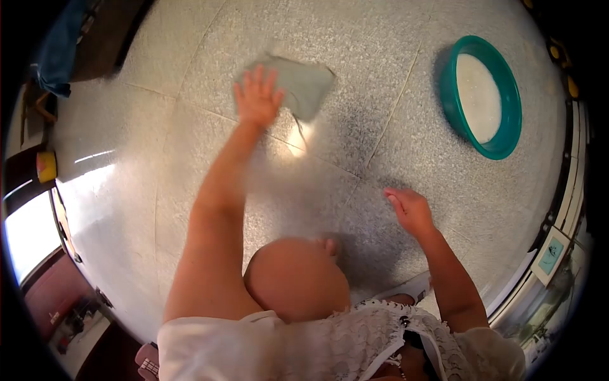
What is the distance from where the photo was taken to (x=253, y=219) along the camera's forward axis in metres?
0.57

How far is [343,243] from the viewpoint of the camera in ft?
1.87

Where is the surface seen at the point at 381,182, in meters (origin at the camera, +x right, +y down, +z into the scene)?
(0.222, -0.017, 0.512)

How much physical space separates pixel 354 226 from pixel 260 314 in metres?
0.45

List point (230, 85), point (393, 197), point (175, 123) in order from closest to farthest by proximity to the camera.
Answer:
1. point (393, 197)
2. point (230, 85)
3. point (175, 123)

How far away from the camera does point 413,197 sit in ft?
1.29

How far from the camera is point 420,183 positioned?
1.643 feet

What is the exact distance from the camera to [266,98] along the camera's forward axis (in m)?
0.43

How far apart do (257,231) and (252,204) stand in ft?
0.29

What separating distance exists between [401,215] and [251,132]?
1.205 feet

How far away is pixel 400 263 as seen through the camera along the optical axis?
58.9 centimetres

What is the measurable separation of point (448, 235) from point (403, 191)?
0.38m

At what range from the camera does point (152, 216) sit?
2.017 feet

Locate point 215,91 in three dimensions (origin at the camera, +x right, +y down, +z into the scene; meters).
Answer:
(-0.244, -0.275, 0.466)

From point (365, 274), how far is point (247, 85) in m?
0.70

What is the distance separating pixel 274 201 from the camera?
0.54 meters

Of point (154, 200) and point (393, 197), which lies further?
point (154, 200)

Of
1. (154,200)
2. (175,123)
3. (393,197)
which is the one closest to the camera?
(393,197)

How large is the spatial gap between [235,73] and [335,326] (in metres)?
0.58

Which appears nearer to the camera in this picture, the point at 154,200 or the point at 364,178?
the point at 364,178

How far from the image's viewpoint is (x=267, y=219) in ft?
1.84

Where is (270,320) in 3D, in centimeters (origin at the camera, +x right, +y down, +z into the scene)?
(-2.6, 11.2, 13.8)
